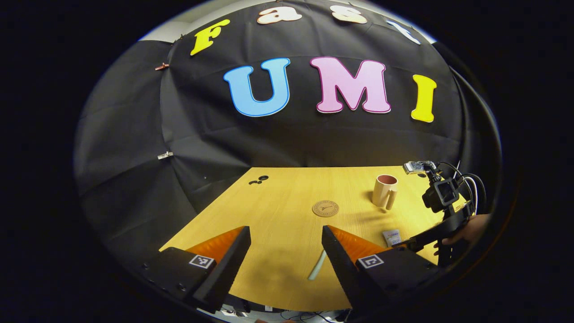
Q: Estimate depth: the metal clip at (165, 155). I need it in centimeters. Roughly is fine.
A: It's roughly 59 centimeters from the lens.
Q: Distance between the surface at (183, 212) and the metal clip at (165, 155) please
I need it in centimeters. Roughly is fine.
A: About 38 centimeters.
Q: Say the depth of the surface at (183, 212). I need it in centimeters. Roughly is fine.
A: It's about 62 centimeters away.
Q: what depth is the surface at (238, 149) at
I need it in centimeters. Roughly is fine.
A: About 77 centimeters.
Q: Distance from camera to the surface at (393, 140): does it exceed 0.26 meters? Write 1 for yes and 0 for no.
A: 1
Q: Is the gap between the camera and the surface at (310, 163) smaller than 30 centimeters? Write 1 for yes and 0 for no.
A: 0
